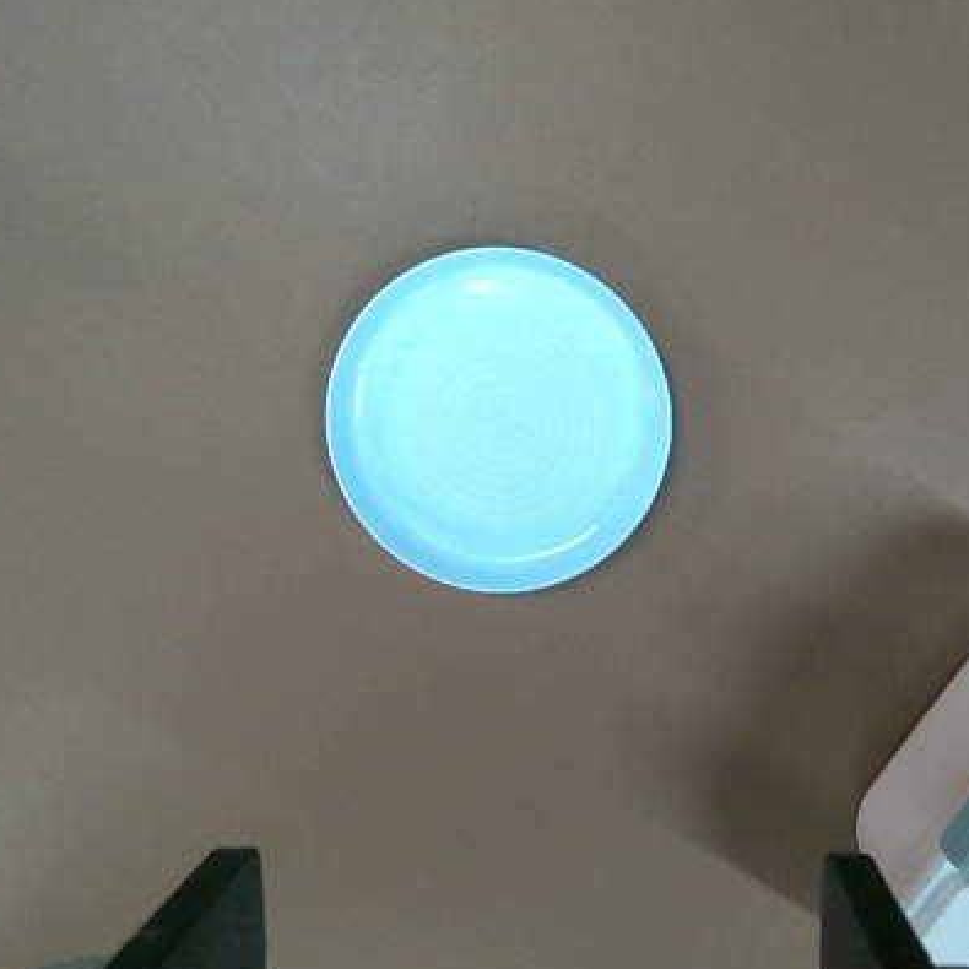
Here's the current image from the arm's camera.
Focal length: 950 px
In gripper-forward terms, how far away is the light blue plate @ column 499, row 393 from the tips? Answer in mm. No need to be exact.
roughly 368 millimeters

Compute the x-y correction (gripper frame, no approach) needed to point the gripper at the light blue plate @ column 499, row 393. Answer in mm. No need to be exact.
46 millimeters to the left, then 113 millimeters up

